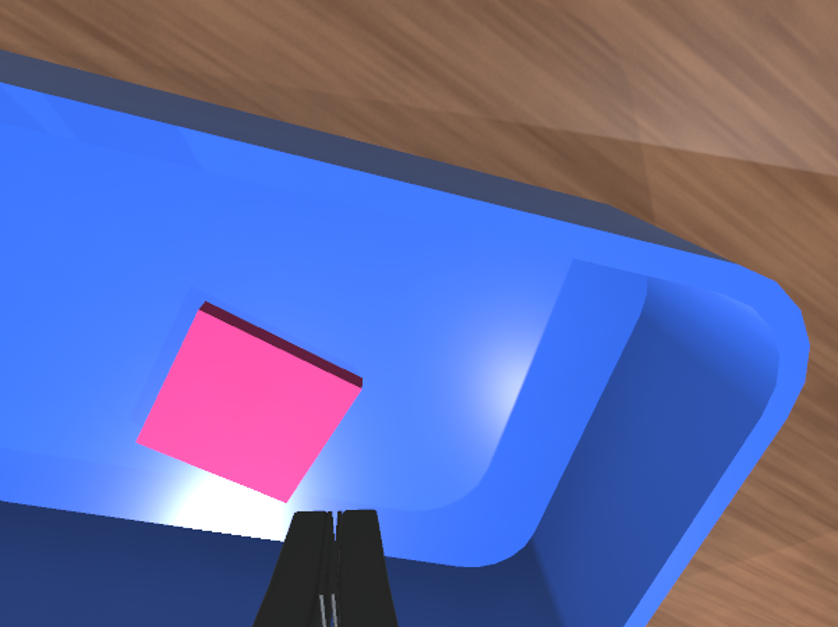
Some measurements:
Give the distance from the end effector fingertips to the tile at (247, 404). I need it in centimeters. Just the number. 9.7
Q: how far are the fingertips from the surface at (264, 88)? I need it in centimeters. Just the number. 13.0
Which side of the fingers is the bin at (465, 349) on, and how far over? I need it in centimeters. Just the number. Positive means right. 4.2
